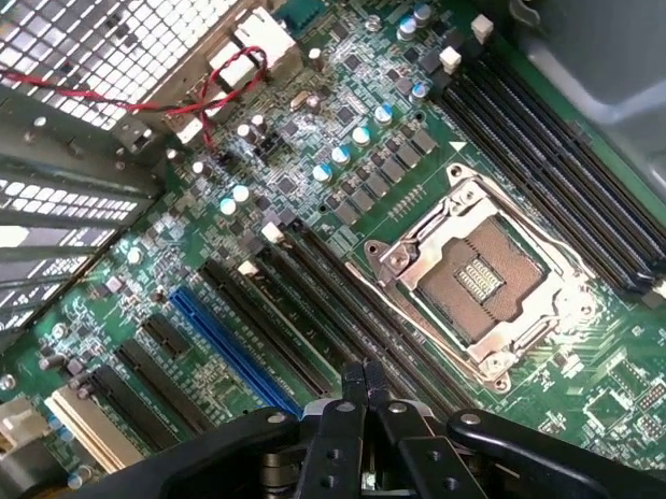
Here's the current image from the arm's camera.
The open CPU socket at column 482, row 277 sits twenty-one centimetres from the camera.
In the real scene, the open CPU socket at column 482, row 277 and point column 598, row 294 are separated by six centimetres, point to point.
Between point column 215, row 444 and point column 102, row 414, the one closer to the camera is point column 215, row 444.
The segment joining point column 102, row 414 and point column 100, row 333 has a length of four centimetres.
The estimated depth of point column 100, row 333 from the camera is twenty-two centimetres.
